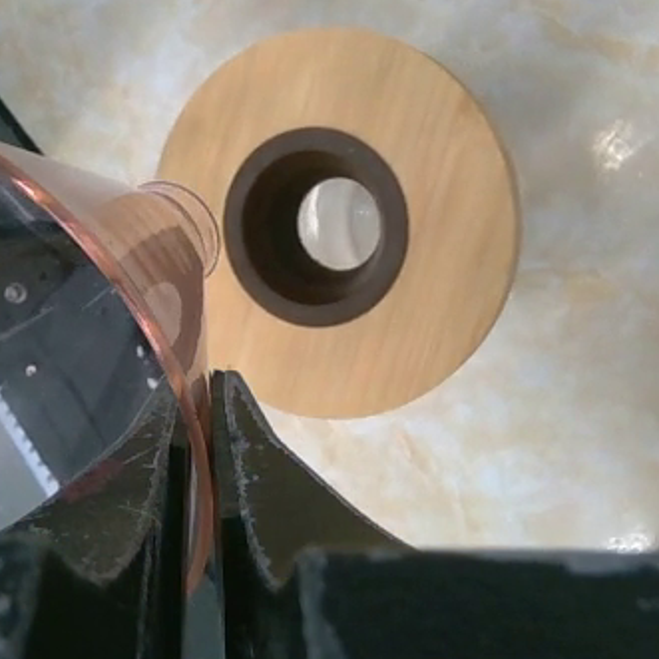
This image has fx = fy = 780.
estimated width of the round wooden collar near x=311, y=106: 4 inches
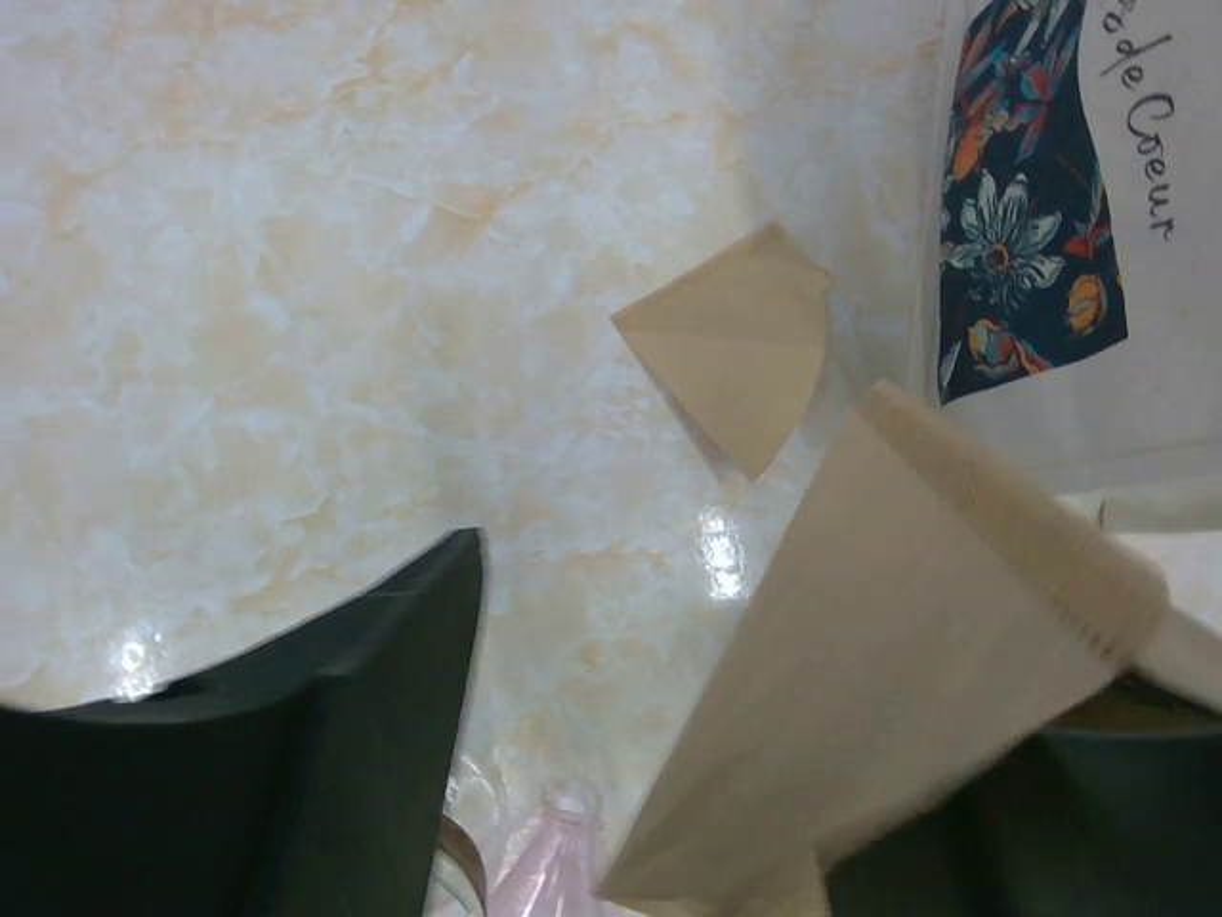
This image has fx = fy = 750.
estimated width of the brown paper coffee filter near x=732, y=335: 4 inches
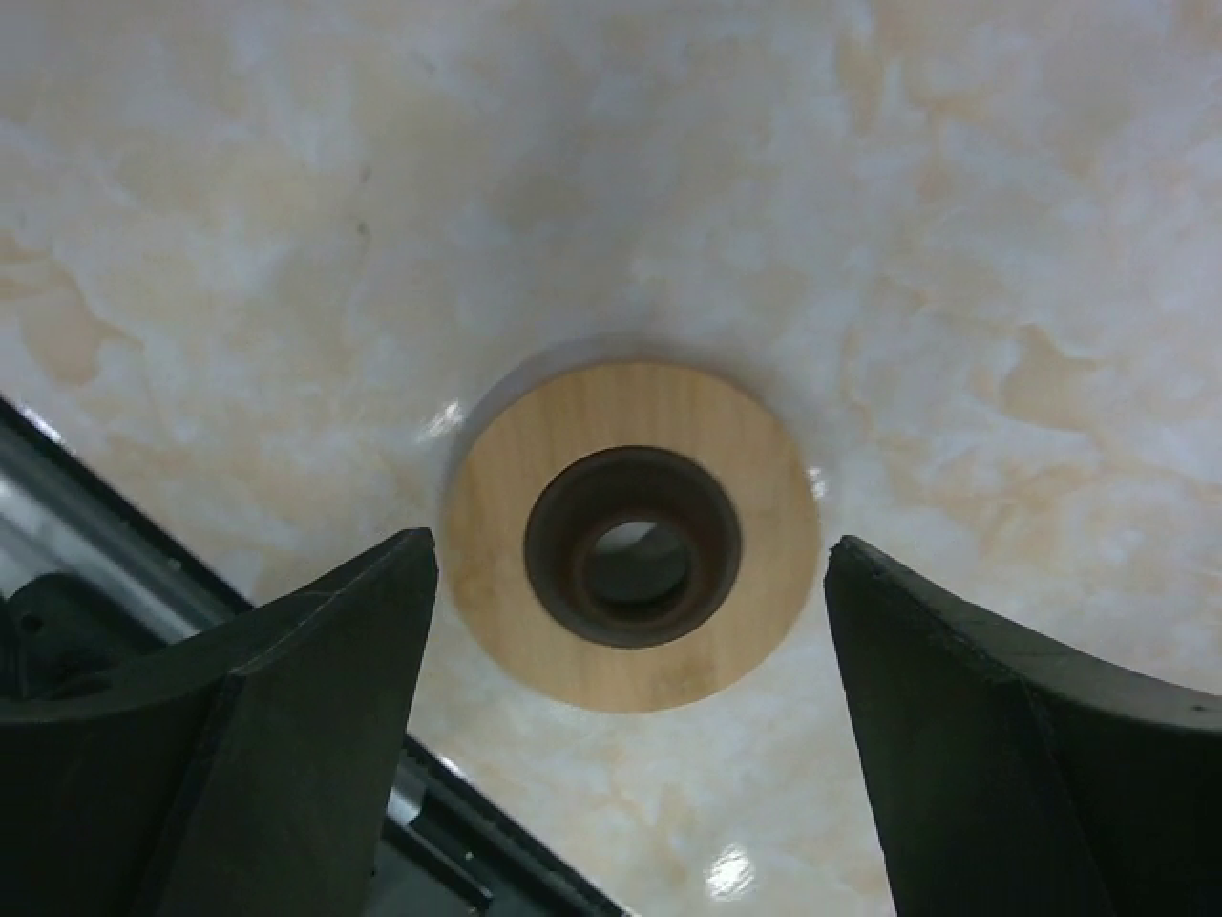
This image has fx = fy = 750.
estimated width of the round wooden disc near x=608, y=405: 5 inches
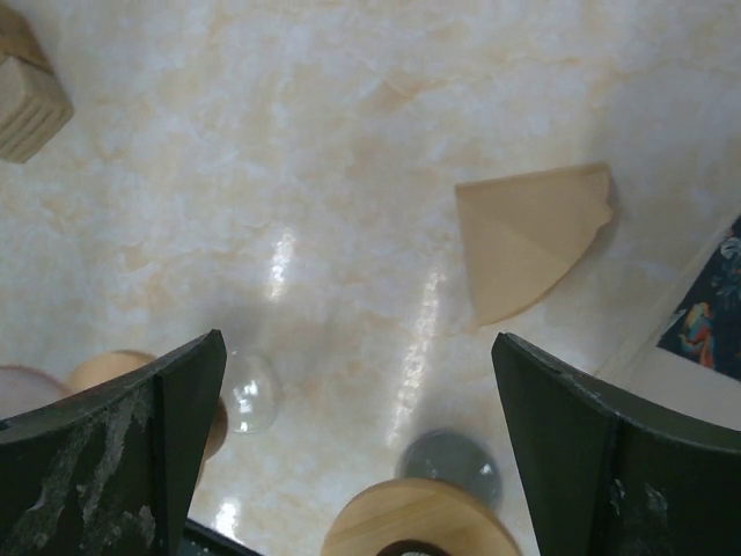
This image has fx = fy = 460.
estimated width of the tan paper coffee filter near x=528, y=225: 4 inches
